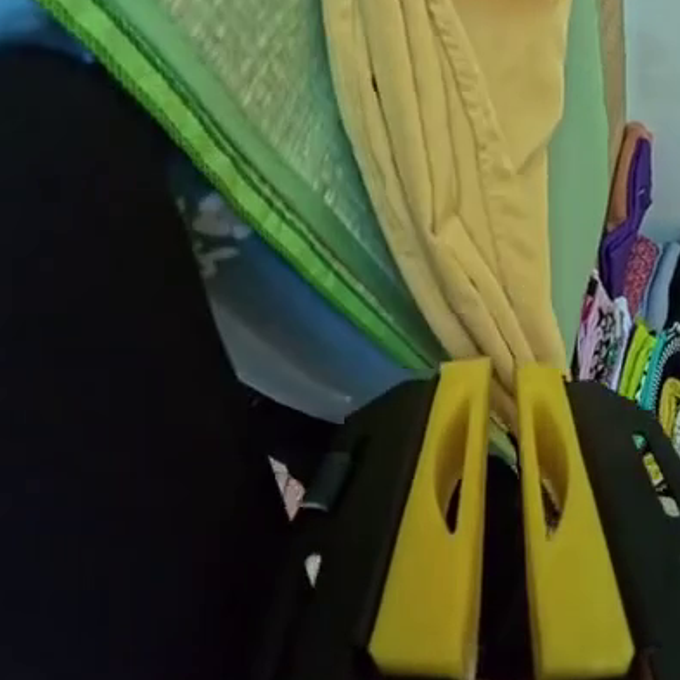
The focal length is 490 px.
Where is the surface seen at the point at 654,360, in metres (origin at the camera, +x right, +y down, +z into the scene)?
(0.893, 0.047, 1.188)

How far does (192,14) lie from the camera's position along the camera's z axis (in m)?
0.200

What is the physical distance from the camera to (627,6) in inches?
45.85

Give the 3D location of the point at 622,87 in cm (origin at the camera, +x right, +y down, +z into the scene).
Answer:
(89.4, -90.7, 135.5)

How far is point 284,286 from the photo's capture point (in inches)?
13.18

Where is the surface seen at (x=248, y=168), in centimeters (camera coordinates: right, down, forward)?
(-5.2, -9.0, 25.8)

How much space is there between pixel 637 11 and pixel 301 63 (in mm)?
1566

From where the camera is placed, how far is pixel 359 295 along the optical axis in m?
0.358

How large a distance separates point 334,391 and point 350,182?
0.836 ft

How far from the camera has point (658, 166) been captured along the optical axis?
5.504ft

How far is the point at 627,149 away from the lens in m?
1.519

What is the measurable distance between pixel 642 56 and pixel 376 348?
163.1 cm

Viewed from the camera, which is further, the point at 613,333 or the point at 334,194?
the point at 613,333

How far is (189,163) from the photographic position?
236 millimetres

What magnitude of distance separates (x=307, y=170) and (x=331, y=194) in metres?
0.026

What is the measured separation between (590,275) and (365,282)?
123.9 cm

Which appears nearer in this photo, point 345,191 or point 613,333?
point 345,191

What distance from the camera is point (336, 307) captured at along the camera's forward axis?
0.353 m

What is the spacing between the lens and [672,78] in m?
1.295

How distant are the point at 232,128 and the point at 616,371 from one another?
1300 mm
